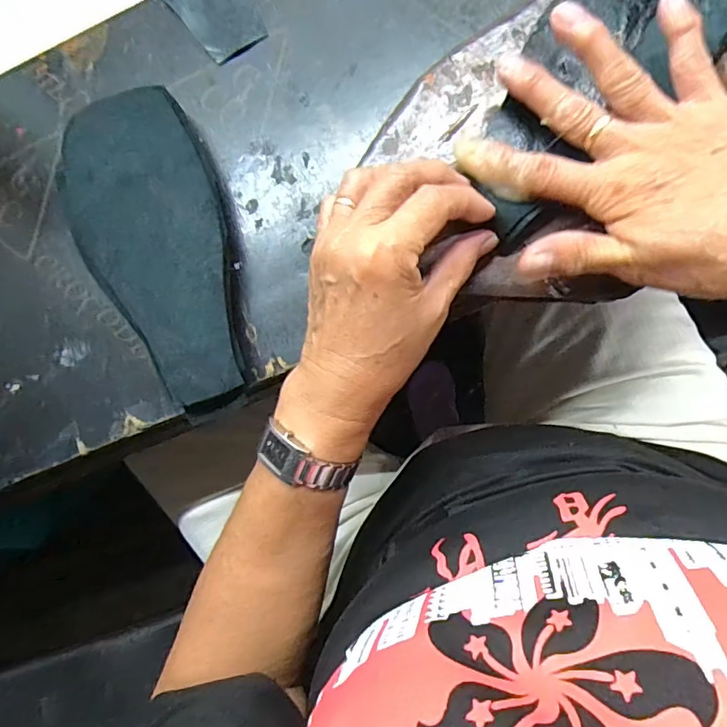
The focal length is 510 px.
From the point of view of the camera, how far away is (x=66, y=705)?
1.971ft

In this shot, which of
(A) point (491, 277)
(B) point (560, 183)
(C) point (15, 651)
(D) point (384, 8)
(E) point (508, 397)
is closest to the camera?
(B) point (560, 183)

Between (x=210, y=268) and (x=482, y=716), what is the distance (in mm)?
252

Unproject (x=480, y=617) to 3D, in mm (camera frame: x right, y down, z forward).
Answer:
(46, 100, 199)

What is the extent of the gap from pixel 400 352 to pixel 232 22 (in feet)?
0.834

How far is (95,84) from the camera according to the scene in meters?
0.337

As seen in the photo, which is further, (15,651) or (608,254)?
(15,651)

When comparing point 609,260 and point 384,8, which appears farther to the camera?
point 384,8

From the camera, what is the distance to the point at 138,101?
0.307 metres

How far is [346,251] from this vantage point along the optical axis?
0.236 metres

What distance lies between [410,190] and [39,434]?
0.281 m

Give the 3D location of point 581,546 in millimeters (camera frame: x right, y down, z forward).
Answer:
(93, 78, 216)

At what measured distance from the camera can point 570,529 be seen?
0.241 meters

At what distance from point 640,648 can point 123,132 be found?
362mm

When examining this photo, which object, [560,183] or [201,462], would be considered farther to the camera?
[201,462]

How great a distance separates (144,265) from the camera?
0.303 meters

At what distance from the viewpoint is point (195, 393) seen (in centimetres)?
29.3

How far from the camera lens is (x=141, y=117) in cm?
30.6

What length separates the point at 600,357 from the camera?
0.385 m

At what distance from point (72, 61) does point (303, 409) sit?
0.948ft

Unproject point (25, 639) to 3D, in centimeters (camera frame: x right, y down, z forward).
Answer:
(-68.9, 56.2, 103.4)

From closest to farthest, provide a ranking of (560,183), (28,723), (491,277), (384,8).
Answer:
(560,183) → (491,277) → (384,8) → (28,723)

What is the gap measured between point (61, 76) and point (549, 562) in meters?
0.412
